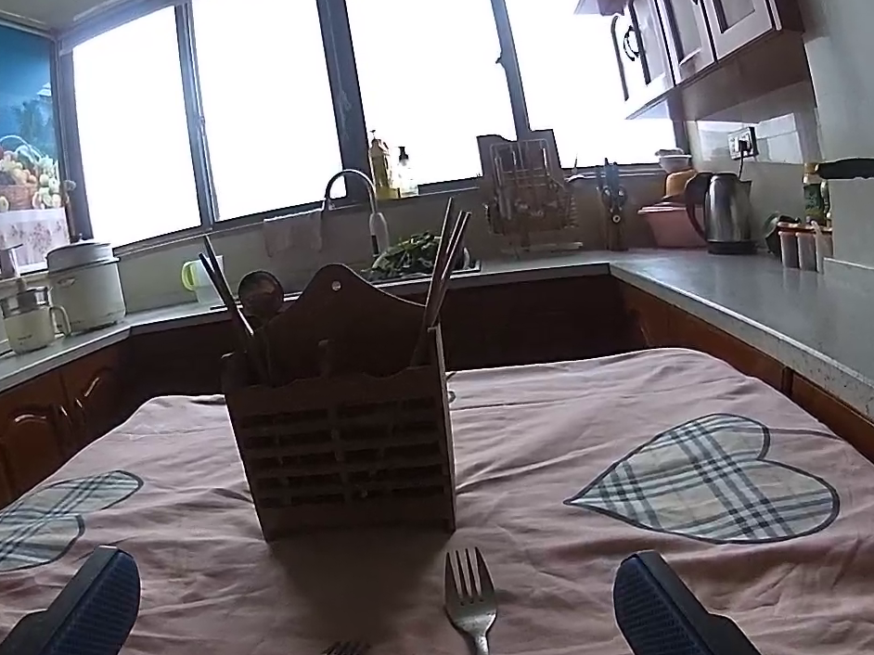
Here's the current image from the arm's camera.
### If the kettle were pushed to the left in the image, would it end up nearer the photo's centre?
Yes

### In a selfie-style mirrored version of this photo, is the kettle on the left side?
Yes

